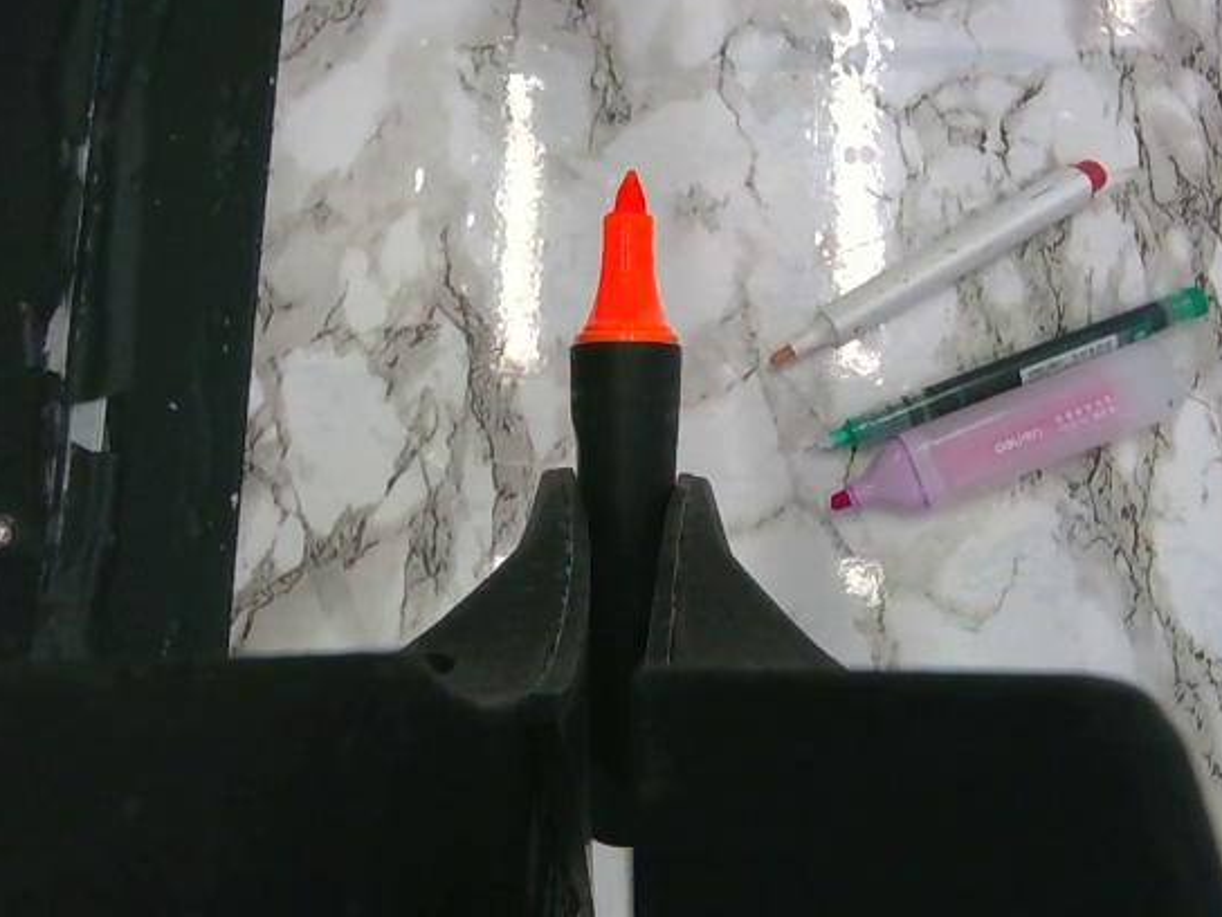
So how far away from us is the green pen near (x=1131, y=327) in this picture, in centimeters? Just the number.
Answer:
25.2
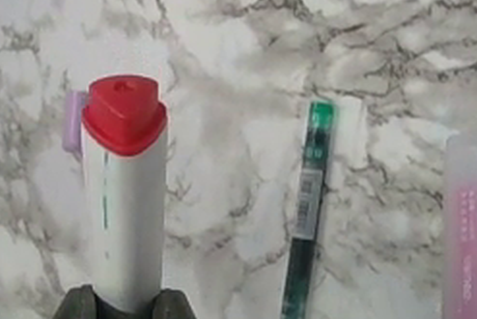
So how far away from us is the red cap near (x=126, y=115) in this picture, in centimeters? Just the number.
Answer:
11.3
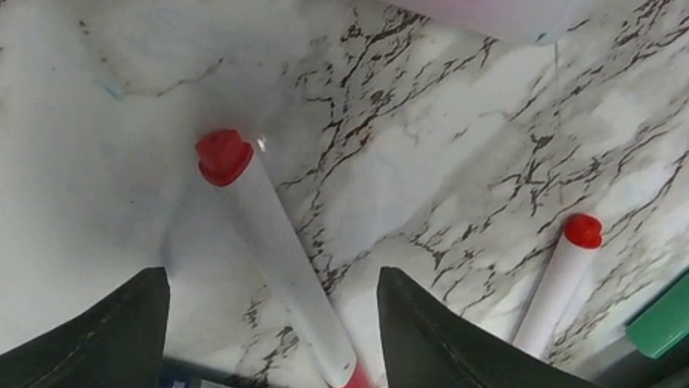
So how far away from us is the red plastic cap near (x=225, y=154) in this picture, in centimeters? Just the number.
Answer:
12.5
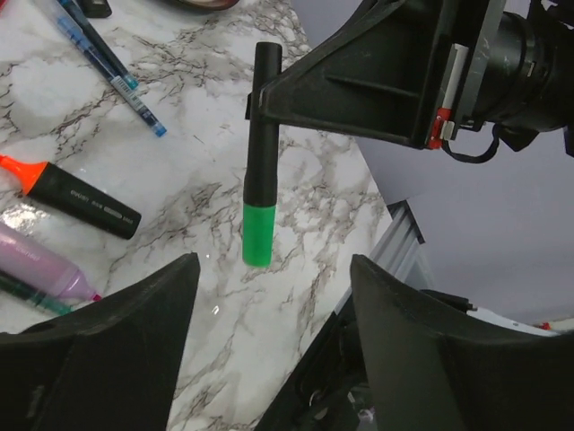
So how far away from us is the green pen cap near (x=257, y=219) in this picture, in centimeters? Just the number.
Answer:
16.8
